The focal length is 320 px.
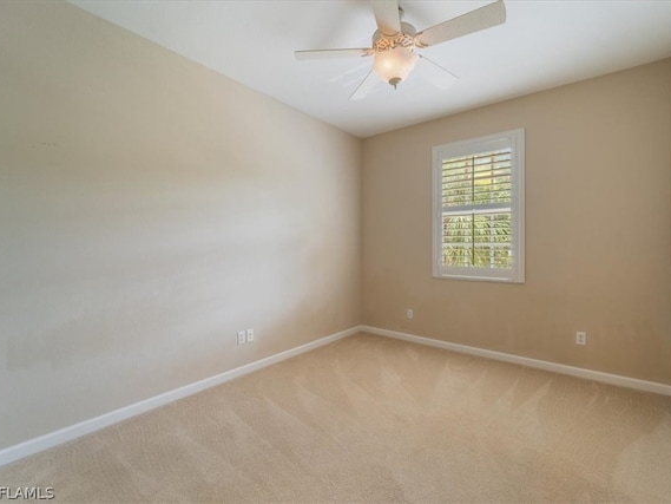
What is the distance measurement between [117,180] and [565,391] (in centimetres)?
368

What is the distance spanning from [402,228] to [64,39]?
3286mm

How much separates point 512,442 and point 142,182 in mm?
2960

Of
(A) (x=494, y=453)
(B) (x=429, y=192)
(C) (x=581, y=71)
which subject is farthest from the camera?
(B) (x=429, y=192)

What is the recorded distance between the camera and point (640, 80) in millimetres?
2492

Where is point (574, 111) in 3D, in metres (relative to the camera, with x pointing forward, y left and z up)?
(2.79, -2.12, 1.24)

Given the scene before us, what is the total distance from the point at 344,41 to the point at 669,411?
3469 mm

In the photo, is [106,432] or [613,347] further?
[613,347]

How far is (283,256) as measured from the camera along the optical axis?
3.37 metres

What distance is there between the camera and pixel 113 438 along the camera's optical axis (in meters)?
2.05

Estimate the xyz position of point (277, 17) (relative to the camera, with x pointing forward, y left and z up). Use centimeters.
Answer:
(209, 37, 150)

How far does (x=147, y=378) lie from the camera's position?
2.40 m

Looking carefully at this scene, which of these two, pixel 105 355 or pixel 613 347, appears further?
pixel 613 347

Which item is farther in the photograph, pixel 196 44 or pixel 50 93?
pixel 196 44

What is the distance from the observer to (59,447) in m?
1.97

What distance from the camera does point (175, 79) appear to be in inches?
99.5

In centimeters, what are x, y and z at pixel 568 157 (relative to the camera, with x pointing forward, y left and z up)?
(282, -208, 84)

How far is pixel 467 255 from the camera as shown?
3.43m

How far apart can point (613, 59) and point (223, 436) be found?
153 inches

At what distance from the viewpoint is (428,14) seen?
2045 millimetres

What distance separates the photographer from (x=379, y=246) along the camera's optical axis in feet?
13.8

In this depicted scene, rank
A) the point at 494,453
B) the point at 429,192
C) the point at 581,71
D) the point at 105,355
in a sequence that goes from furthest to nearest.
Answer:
the point at 429,192 → the point at 581,71 → the point at 105,355 → the point at 494,453

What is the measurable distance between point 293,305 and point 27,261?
2.09 m
